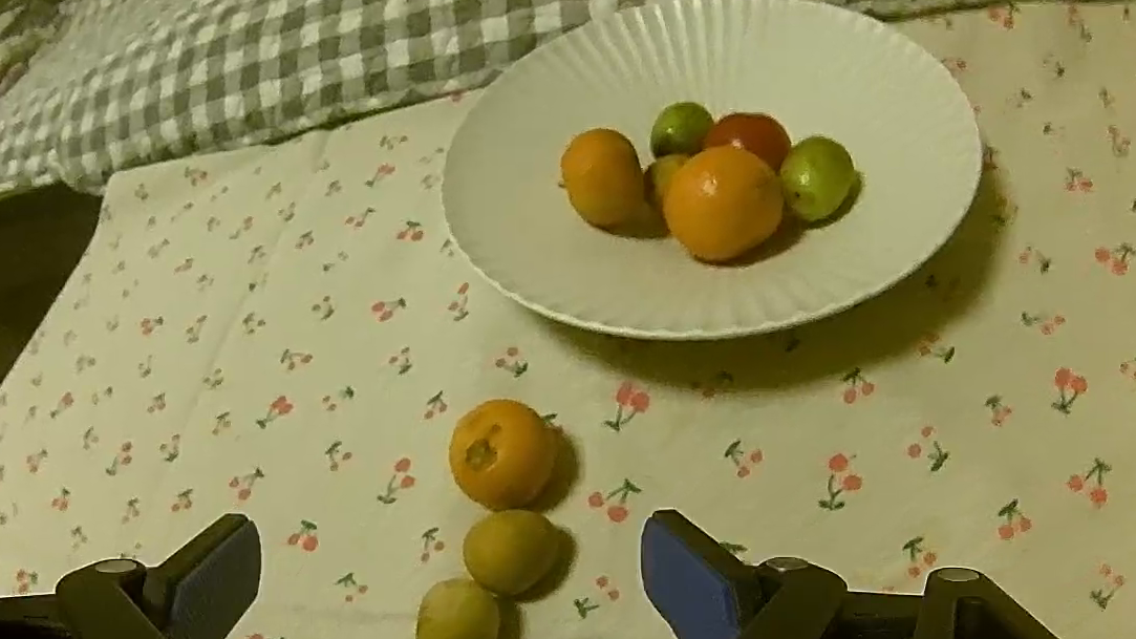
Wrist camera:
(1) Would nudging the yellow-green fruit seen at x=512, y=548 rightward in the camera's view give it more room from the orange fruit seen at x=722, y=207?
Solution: no
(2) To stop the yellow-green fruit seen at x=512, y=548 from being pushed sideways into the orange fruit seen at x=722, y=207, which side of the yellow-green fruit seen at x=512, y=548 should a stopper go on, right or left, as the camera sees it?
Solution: right
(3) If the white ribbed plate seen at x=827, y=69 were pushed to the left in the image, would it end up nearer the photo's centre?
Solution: yes
